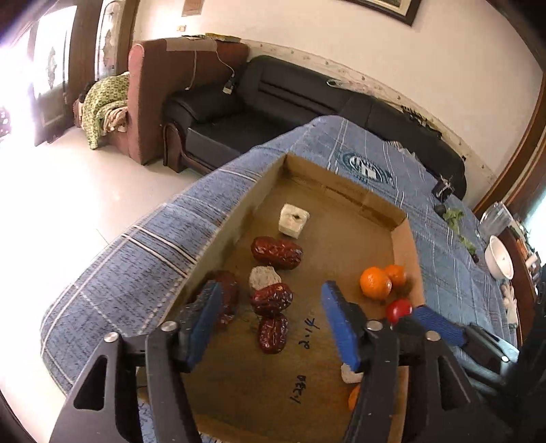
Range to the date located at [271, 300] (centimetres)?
13.3 centimeters
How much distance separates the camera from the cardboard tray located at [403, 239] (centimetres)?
24.7 centimeters
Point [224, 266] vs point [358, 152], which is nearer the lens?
point [224, 266]
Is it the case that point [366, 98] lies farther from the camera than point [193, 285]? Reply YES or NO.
YES
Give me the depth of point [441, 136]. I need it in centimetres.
100.6 centimeters
